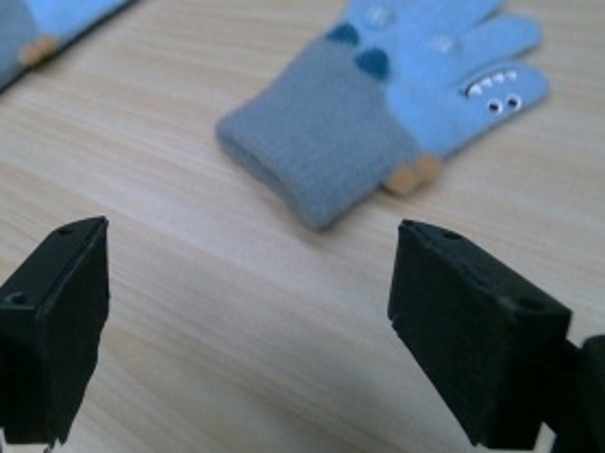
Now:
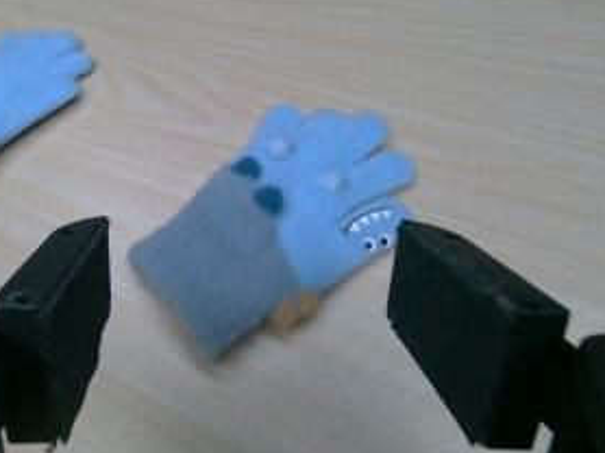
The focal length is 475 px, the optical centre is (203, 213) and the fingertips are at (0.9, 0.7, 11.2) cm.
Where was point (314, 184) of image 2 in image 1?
[423, 48]
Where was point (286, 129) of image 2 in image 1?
[382, 1]
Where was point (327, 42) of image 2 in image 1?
out of view
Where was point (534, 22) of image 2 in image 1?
out of view
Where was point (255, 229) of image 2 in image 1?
[359, 95]
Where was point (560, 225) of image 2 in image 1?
out of view
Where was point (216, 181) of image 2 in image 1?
[308, 53]
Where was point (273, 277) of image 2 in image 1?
[386, 140]
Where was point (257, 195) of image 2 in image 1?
[358, 60]
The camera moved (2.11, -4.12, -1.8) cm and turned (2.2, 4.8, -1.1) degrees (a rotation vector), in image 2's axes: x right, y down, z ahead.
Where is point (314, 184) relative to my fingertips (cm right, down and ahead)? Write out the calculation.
Same point in image 1: (423, 48)
Lens distortion: small
Corrected for the turn = (423, 48) rotated by (-2.2, -4.8, 1.1) degrees = (377, 77)
Parallax in y = 77 - 184 = -107 px
Pixels from centre = 77 - 213 = -136 px
Depth = (focal length * move down - pixels from centre * move ahead) / parallax = (475 * (-4.12) - (-136) * (-1.8)) / (-107) = (-1957 - 244.8) / (-107) = -2201.8 / (-107) = 20.6 cm
Right of the camera = (x - centre x) * depth / focal length = (314 - 203) * 20.6 / 475 = 4.8 cm
Down from the camera = (y - centre y) * depth / focal length = (184 - 213) * 20.6 / 475 = -1.3 cm
Offset = (right, down, depth) - fingertips = (4.8, -1.3, 20.6) - (0.9, 0.7, 11.2) = (3.9, -2.0, 9.4) cm
Is that point where the fingertips would close? no
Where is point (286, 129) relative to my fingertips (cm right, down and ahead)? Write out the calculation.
Same point in image 1: (382, 1)
Lens distortion: small
Corrected for the turn = (382, 1) rotated by (-2.2, -4.8, 1.1) degrees = (339, 31)
Parallax in y = 31 - 129 = -98 px
Pixels from centre = 31 - 213 = -182 px
Depth = (focal length * move down - pixels from centre * move ahead) / parallax = (475 * (-4.12) - (-182) * (-1.8)) / (-98) = (-1957 - 327.6) / (-98) = -2284.6 / (-98) = 23.3 cm
Right of the camera = (x - centre x) * depth / focal length = (286 - 203) * 23.3 / 475 = 4.1 cm
Down from the camera = (y - centre y) * depth / focal length = (129 - 213) * 23.3 / 475 = -4.1 cm
Offset = (right, down, depth) - fingertips = (4.1, -4.1, 23.3) - (0.9, 0.7, 11.2) = (3.2, -4.8, 12.1) cm
Is that point where the fingertips would close? no
